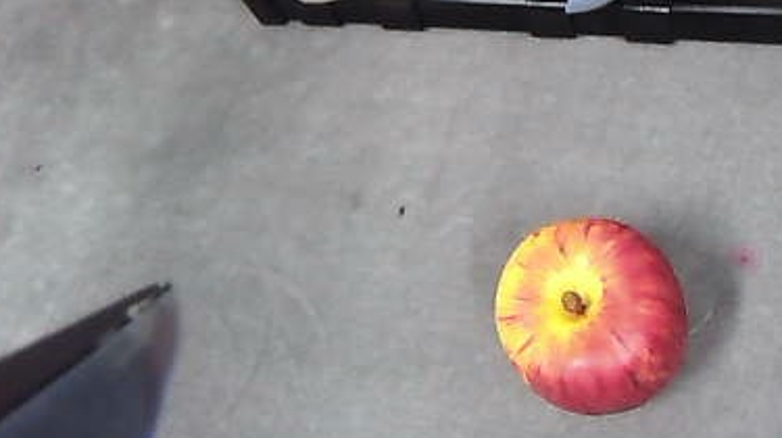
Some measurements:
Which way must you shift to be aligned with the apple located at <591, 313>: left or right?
Right
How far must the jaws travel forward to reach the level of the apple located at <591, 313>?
17.5 cm
